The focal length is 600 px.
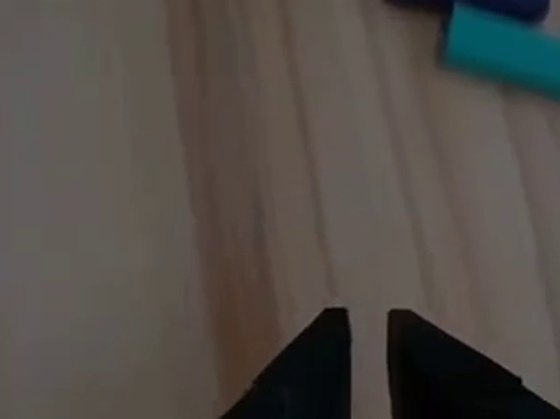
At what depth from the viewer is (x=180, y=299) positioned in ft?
0.75

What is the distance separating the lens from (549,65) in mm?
259

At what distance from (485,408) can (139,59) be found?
21.2cm

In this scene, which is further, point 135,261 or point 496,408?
point 135,261

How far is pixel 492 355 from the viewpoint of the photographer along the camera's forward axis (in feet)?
0.80

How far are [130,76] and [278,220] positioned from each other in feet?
0.27

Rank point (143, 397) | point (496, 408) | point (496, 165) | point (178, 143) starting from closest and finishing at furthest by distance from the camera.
point (496, 408) → point (143, 397) → point (178, 143) → point (496, 165)

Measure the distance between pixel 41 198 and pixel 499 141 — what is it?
192 mm

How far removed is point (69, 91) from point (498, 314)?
0.20m

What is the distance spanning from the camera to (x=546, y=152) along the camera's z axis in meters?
0.27

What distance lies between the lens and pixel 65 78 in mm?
239

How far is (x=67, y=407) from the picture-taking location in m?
0.21

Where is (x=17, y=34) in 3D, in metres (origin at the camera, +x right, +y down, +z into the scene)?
(-0.101, -0.068, 0.239)

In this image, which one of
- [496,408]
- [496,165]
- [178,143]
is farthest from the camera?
[496,165]

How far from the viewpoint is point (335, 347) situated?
8.6 centimetres

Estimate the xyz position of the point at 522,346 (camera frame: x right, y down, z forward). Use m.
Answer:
(0.102, 0.058, 0.245)

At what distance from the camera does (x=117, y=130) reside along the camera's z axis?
0.24 metres

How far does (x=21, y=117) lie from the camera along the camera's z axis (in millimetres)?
233

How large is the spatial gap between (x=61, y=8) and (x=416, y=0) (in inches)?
5.81

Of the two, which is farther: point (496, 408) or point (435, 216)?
point (435, 216)

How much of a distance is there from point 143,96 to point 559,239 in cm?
18.7

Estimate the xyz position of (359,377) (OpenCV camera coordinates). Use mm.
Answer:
(31, 66, 232)
